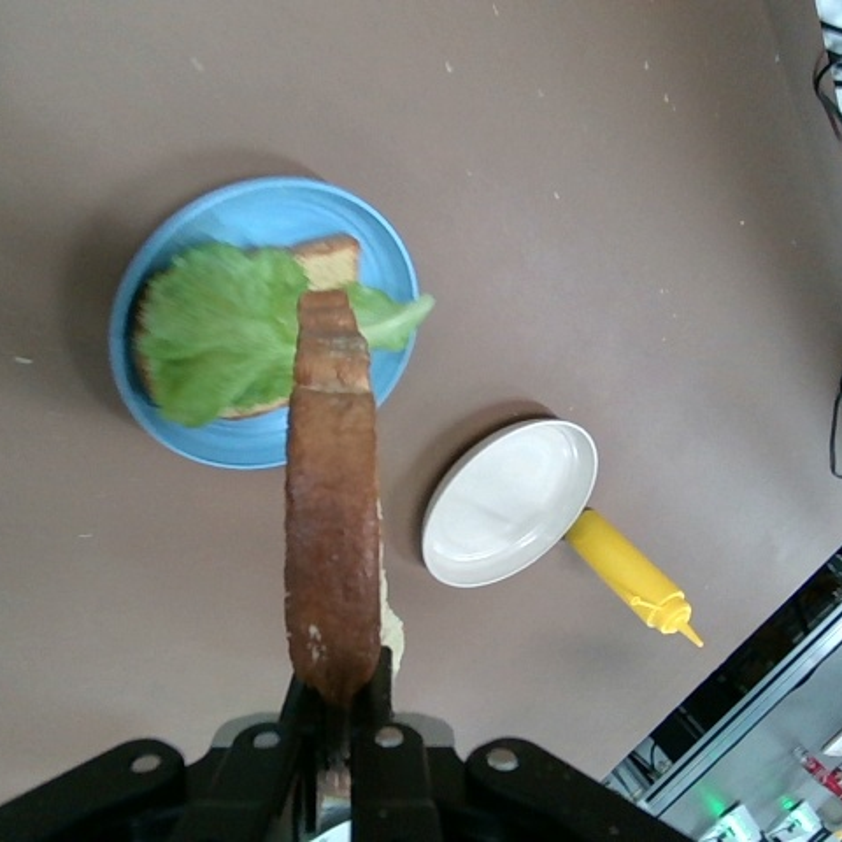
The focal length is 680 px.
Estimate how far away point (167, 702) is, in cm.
62.2
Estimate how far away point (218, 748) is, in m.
0.122
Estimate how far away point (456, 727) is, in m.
0.943
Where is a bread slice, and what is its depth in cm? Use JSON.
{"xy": [328, 262], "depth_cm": 41.9}
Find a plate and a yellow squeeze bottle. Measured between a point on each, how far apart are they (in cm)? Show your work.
Plate: at (514, 492), depth ≈ 69.3 cm
Yellow squeeze bottle: at (663, 606), depth ≈ 67.5 cm
Gap across the image ≈ 18.5 cm
Depth gap = 69.3 − 67.5 = 1.8 cm
Total distance = √(gap across the image² + depth gap²) = √(18.5² + 1.8²) = 18.6 cm
